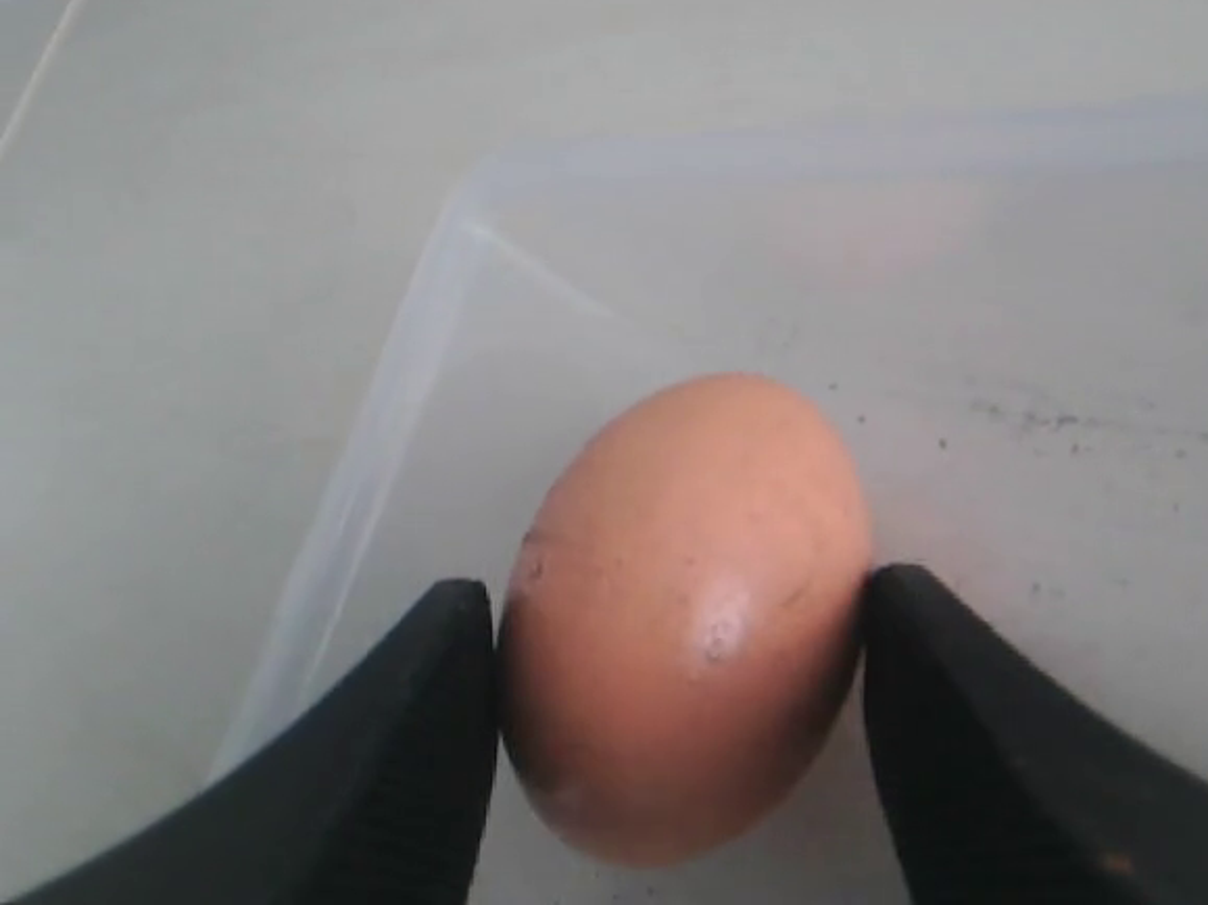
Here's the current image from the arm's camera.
How wide should I open the fingers to get around the placed egg at (679, 624) in cm?

4

